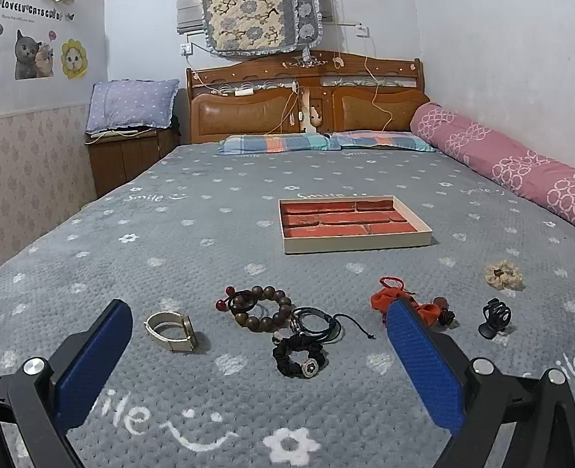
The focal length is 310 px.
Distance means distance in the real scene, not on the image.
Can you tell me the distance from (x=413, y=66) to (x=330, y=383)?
2.423 m

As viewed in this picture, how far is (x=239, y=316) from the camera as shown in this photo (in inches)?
17.10

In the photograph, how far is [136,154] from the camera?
1874 millimetres

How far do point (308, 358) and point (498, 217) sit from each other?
0.740 meters

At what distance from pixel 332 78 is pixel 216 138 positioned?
3.154 ft

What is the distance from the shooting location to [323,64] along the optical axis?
2.022m

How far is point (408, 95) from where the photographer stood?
2017 mm

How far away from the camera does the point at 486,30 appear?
3.811 feet

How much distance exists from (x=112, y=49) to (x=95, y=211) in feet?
6.403

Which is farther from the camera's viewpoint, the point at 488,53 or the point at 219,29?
the point at 219,29

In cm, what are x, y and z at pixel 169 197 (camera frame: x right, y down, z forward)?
(-39.5, -12.0, 98.2)

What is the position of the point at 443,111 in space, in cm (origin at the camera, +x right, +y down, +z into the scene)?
(103.8, -77.4, 173.0)

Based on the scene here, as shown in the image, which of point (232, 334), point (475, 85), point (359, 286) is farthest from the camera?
point (475, 85)

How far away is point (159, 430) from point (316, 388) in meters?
0.180

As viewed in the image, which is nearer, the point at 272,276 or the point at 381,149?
the point at 272,276

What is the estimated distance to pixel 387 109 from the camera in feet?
6.572

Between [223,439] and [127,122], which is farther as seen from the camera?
[127,122]

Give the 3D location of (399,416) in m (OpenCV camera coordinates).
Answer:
(0.124, 0.196, 0.276)

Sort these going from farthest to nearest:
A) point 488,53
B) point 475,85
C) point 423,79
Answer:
point 423,79, point 475,85, point 488,53

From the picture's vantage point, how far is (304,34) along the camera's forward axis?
1811mm

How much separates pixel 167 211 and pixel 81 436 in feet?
2.346

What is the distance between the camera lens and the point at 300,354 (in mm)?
381

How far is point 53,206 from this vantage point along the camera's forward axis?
150.5 centimetres
